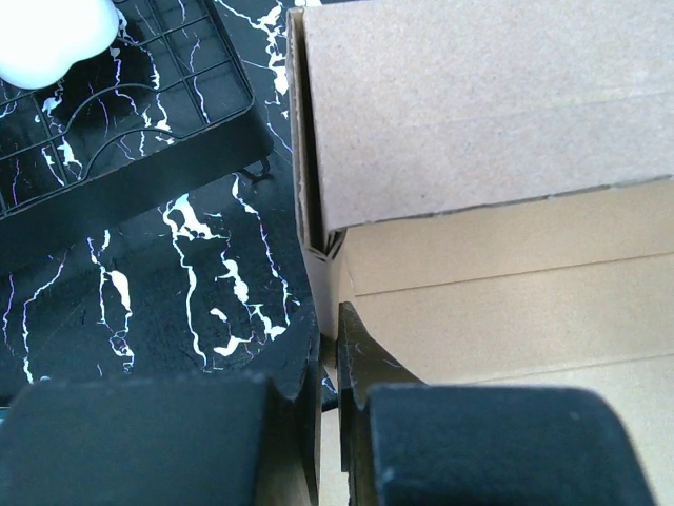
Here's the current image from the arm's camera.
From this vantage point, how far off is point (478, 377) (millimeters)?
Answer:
approx. 233 millimeters
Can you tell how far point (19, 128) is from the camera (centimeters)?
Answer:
approx. 27.4 centimeters
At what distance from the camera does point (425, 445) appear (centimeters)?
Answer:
approx. 3.4 centimeters
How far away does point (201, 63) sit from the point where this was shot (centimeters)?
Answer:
approx. 28.1 centimeters
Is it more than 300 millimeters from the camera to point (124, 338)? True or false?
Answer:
false
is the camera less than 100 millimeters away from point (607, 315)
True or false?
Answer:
false
